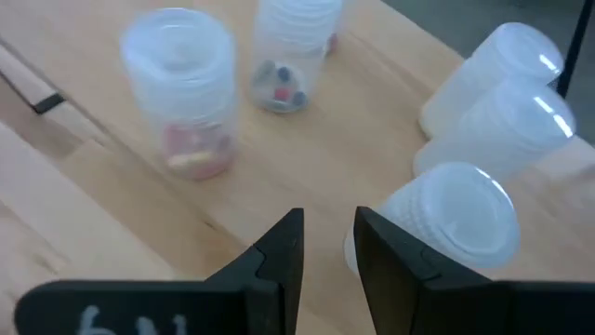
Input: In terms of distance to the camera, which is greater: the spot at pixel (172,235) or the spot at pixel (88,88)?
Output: The spot at pixel (88,88), I'd say.
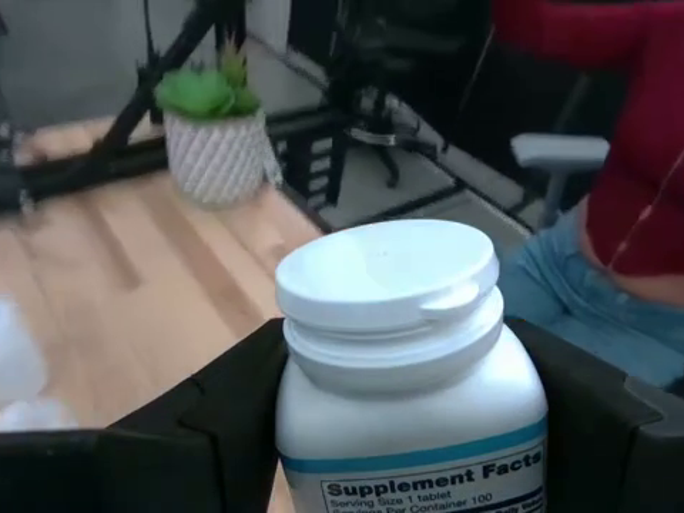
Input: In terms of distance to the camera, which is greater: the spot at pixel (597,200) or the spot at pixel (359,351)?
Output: The spot at pixel (597,200), I'd say.
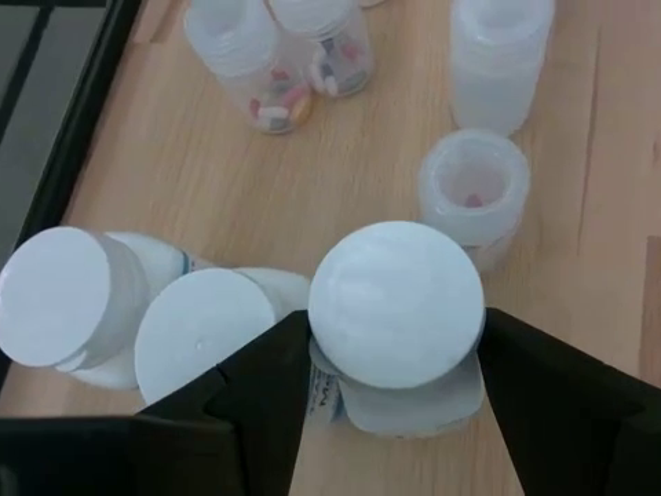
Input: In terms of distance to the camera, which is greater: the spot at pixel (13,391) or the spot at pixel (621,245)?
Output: The spot at pixel (13,391), I'd say.
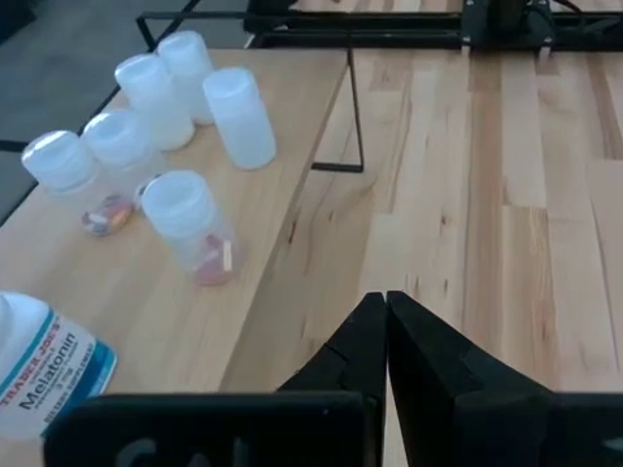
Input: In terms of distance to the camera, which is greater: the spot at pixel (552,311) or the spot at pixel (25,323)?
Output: The spot at pixel (552,311), I'd say.
